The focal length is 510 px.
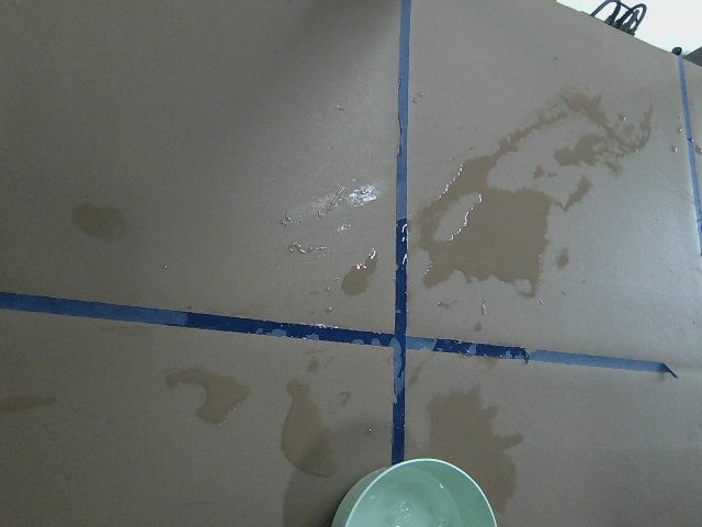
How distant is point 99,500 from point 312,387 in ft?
0.477

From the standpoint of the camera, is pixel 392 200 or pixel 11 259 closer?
pixel 11 259

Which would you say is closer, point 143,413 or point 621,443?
point 143,413

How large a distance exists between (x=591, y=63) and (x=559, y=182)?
0.551 ft

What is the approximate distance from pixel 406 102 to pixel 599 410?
32.9 cm

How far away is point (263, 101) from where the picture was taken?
15.56 inches

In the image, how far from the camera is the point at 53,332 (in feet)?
1.003

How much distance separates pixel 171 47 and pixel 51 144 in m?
0.112

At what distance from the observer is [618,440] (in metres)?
0.467

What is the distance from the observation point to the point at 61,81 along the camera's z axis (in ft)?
1.110

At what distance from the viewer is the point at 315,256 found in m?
0.385

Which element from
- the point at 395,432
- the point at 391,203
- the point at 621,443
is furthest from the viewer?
the point at 621,443

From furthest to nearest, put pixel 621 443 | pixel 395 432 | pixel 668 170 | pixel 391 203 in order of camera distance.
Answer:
pixel 668 170
pixel 621 443
pixel 391 203
pixel 395 432

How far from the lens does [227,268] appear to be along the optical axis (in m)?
0.356

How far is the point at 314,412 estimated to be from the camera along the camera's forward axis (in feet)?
1.180

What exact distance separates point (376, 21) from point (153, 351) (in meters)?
0.339

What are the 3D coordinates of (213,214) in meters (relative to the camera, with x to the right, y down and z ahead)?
(-0.098, -0.037, 0.361)

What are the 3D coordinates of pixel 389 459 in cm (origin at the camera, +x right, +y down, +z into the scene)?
(2.8, 14.2, 37.5)

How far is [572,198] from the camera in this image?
51.1 centimetres

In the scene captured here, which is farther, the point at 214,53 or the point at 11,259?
the point at 214,53

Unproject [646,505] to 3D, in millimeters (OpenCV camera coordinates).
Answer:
(270, 218, 464)

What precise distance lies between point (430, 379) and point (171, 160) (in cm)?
25.3

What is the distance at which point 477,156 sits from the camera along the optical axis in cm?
47.2
